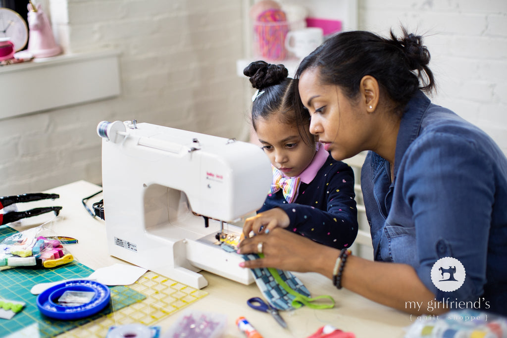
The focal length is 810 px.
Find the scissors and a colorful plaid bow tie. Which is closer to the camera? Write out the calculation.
Scissors: pixel (266, 309), depth ≈ 135.3 cm
Colorful plaid bow tie: pixel (285, 185), depth ≈ 172.1 cm
Compare the depths: 135.3 < 172.1
Closer to the camera: scissors
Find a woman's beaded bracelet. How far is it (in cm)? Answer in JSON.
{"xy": [339, 268], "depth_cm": 133.6}
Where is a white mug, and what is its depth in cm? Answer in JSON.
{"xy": [303, 41], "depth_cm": 226.7}
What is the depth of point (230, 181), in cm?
133.1
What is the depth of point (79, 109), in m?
2.263
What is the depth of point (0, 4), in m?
2.213
